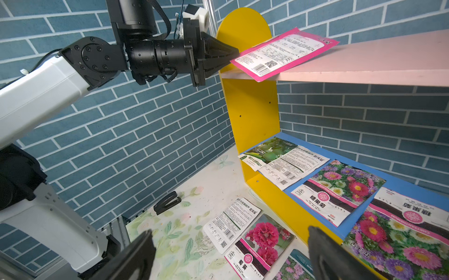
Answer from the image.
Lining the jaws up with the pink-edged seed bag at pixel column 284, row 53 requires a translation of 10.4 centimeters right and 9.9 centimeters up.
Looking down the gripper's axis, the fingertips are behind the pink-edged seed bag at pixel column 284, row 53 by 27.1 centimeters.
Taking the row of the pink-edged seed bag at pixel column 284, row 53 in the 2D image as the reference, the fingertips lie below it.
